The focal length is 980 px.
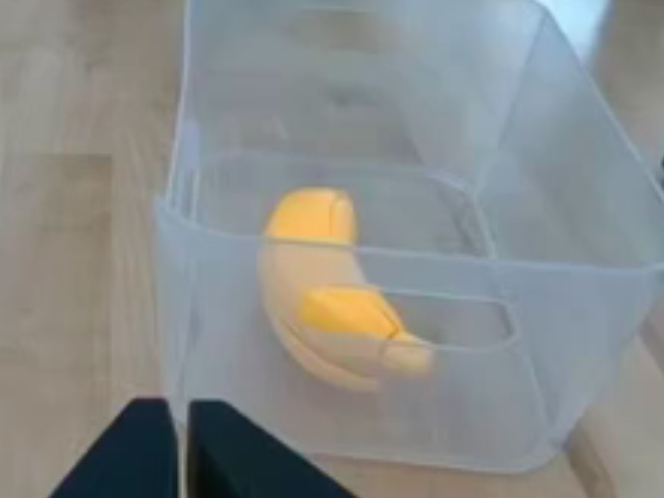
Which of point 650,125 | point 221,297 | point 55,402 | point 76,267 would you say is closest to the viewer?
point 221,297

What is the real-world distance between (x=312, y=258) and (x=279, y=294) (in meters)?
0.016

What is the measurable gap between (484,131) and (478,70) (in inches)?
0.99

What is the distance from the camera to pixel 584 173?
334mm

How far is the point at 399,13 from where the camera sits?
1.375ft

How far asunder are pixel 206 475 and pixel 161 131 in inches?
14.69

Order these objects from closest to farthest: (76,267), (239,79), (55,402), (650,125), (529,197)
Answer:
1. (55,402)
2. (76,267)
3. (529,197)
4. (239,79)
5. (650,125)

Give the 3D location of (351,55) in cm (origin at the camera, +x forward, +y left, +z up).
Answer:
(43.4, -0.6, 8.2)

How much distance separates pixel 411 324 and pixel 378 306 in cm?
1.4

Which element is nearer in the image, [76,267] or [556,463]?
[556,463]

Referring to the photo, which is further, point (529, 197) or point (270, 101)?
point (270, 101)

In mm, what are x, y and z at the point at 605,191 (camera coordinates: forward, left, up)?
(316, -77, 17)

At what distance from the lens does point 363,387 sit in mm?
297

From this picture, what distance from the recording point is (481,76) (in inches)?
16.65

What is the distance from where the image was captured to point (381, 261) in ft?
0.855

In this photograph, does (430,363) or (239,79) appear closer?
(430,363)

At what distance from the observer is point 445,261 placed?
0.854ft

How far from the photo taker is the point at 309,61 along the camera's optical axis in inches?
17.09

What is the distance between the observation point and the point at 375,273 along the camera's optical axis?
26.4 centimetres

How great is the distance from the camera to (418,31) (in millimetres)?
424

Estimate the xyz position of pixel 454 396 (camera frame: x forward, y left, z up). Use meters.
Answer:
(0.303, -0.034, -0.044)

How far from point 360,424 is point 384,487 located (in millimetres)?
21

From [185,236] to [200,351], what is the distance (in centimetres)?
4.6
